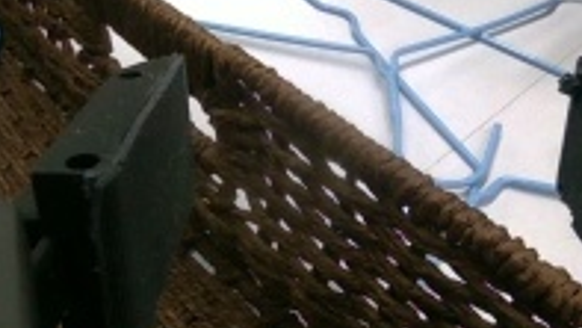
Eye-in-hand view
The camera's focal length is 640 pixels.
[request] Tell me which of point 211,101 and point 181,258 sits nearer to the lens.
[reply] point 211,101
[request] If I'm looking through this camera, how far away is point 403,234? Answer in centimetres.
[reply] 16.9 centimeters
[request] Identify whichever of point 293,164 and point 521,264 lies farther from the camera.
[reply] point 293,164
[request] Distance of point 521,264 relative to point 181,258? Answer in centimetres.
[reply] 17.1 centimeters
